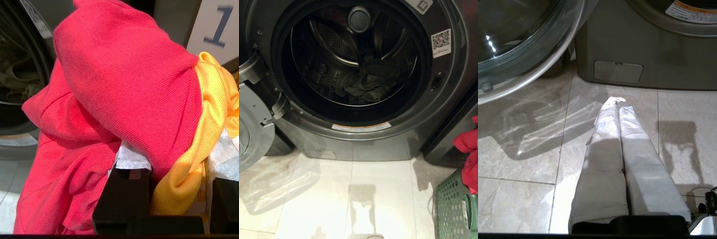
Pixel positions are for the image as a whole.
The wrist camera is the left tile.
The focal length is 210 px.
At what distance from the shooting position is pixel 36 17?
295mm

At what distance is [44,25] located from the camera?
0.299 metres

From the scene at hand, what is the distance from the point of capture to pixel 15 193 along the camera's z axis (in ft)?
2.704

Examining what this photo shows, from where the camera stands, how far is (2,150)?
600 mm

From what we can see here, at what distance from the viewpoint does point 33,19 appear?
0.298 metres

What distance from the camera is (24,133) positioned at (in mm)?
538
